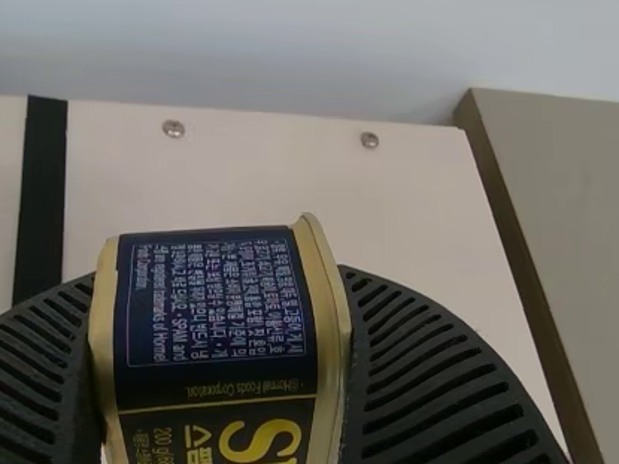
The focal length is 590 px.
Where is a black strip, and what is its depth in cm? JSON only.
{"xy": [39, 196], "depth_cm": 32.3}
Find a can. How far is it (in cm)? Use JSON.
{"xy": [224, 390], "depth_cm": 9.9}
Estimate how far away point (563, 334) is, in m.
0.389
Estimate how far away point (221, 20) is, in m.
0.375
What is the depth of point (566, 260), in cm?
41.9
